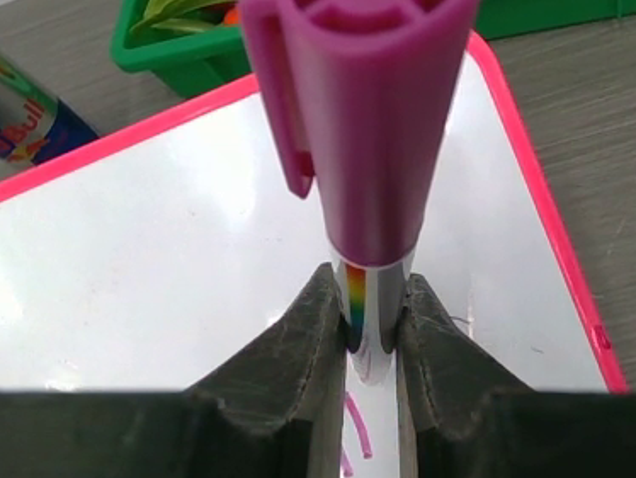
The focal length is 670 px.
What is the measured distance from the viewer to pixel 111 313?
0.688 ft

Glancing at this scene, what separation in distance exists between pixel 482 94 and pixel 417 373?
12.3 cm

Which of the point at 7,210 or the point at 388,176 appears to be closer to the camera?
the point at 388,176

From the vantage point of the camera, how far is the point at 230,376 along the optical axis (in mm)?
88

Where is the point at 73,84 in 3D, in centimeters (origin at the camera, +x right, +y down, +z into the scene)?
(-18.6, -11.9, 52.5)

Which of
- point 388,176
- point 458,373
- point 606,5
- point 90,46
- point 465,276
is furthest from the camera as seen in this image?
point 90,46

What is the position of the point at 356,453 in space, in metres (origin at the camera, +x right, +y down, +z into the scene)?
(0.012, 0.064, 0.203)

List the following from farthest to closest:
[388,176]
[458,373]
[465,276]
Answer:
[465,276]
[458,373]
[388,176]

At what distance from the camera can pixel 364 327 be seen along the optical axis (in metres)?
0.118

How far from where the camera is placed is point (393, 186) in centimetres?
6.5

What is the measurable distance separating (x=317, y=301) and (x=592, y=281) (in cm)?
23.3

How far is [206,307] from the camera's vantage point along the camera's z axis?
206 millimetres

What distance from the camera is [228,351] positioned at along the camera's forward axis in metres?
0.206

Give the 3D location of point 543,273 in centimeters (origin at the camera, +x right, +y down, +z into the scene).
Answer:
(6.7, 1.0, 19.3)

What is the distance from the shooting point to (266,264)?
202mm

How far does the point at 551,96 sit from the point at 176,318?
0.254 metres

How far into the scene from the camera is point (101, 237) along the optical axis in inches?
8.17

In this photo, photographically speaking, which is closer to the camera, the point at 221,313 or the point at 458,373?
the point at 458,373

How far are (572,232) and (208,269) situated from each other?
0.661 feet

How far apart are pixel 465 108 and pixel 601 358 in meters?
0.085

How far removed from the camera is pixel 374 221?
0.243 ft

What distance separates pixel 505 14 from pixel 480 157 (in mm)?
210

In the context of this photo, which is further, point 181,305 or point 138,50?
point 138,50
